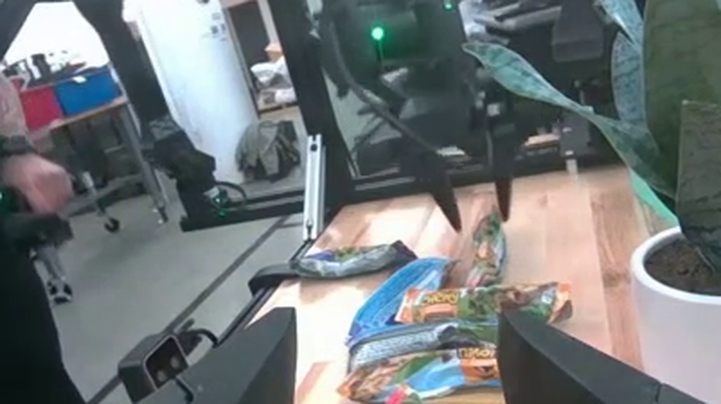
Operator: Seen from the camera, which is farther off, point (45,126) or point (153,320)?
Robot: point (45,126)
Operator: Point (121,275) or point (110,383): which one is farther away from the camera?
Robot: point (121,275)
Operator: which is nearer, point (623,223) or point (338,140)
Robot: point (623,223)
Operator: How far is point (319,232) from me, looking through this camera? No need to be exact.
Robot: 0.8m
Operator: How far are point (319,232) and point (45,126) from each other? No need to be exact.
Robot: 3.2m
